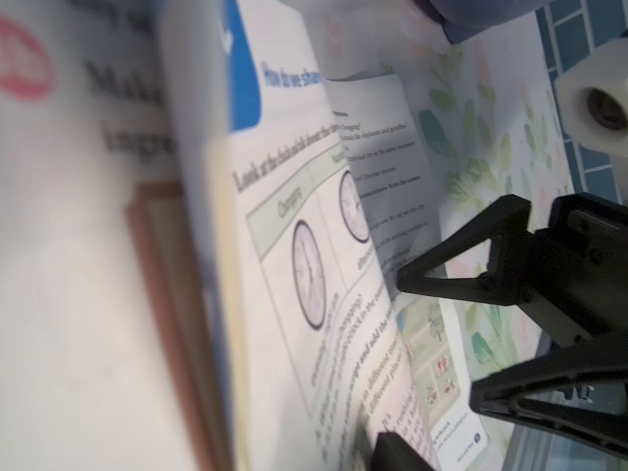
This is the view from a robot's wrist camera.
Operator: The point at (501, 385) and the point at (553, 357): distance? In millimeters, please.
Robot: 23mm
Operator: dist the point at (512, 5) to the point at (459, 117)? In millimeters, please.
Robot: 75mm
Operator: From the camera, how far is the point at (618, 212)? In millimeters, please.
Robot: 186mm
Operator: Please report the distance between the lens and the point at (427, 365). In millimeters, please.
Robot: 222mm
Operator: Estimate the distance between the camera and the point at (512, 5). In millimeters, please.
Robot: 267mm
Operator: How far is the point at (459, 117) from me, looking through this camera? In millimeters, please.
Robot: 307mm
